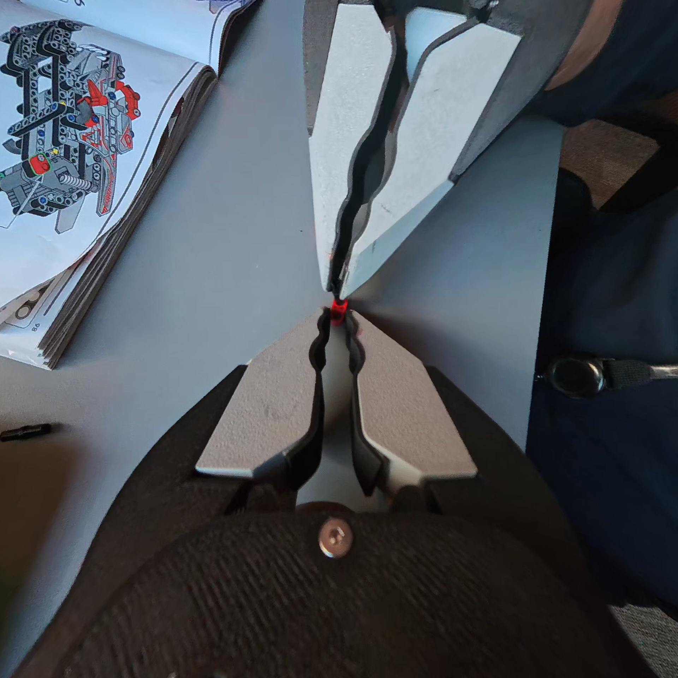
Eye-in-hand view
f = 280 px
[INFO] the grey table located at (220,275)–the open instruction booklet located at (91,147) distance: 95 millimetres
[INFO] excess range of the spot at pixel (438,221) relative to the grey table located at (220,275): 23 millimetres
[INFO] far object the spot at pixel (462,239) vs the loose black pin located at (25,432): The spot at pixel (462,239)
